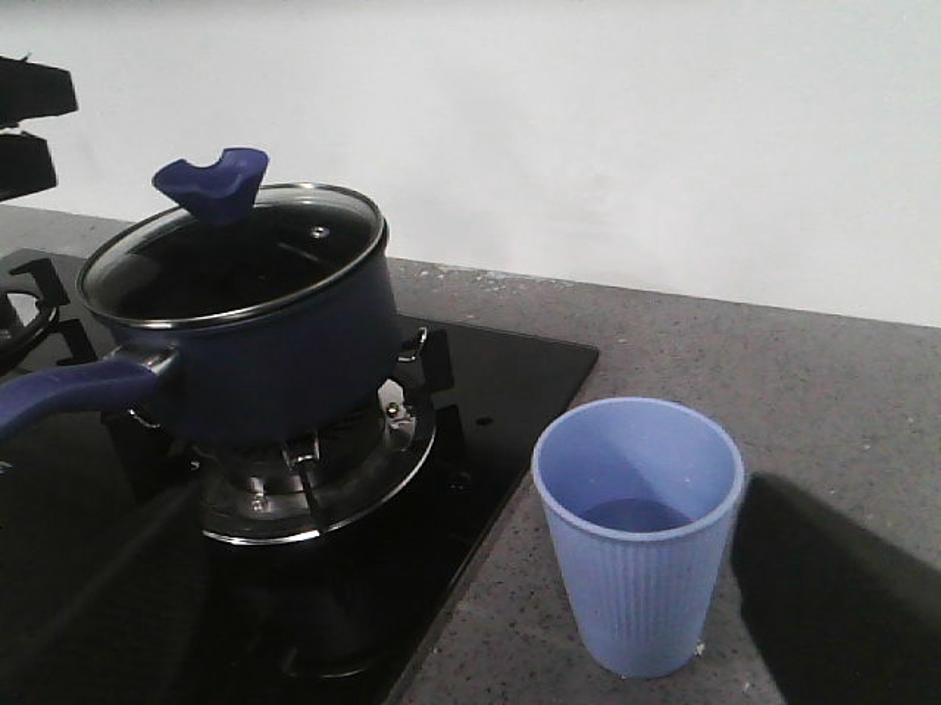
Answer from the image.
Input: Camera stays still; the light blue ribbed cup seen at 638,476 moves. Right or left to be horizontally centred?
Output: Left
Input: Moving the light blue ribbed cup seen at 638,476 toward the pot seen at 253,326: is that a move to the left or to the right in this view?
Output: Left
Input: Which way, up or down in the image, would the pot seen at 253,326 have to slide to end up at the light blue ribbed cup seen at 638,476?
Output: Down
